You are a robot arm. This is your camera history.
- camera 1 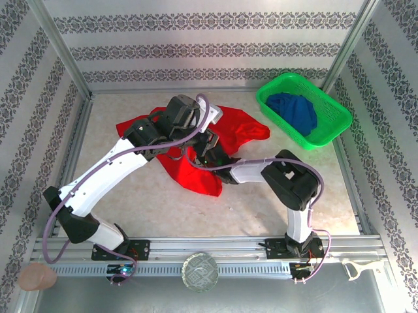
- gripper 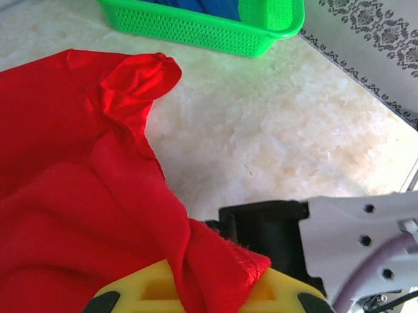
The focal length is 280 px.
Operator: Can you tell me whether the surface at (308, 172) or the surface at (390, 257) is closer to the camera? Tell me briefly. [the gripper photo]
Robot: The surface at (390, 257) is closer.
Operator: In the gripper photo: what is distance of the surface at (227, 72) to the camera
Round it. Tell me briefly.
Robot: Somewhere near 21 inches.
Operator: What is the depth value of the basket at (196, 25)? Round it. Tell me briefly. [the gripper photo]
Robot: Estimated at 18 inches.
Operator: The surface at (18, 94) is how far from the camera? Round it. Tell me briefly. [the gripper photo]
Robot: Somewhere near 15 inches.
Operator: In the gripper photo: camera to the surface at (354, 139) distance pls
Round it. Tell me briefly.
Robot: The camera is 21 inches from the surface at (354, 139).
